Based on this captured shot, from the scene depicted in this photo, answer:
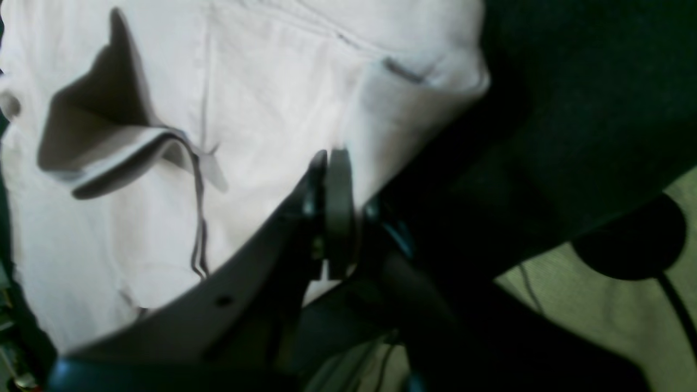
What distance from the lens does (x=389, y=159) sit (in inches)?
3.82

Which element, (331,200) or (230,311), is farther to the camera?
(331,200)

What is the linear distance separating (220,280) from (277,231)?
20mm

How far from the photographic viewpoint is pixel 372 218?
0.089 metres

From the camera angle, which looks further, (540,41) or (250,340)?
(540,41)

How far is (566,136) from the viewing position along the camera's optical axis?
8.8 cm

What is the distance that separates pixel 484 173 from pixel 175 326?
95 millimetres

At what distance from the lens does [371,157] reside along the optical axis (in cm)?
9.8

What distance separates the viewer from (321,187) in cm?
9.8

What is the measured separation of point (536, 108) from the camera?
90 mm

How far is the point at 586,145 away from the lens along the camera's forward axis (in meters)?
0.086

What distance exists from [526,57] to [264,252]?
0.092m

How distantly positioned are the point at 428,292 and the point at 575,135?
6.7 cm

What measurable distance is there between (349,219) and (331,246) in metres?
0.011

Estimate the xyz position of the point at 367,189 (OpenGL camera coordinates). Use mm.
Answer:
(6, 2, -98)

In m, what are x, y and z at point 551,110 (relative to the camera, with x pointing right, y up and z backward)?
(0.060, 0.025, -0.088)

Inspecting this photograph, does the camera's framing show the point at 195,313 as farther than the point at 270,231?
No

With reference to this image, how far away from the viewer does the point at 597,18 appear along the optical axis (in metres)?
0.077

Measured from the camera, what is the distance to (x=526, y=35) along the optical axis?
8.6 cm

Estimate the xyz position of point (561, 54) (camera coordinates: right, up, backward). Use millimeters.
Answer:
(60, 40, -83)

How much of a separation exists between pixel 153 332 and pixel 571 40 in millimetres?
118
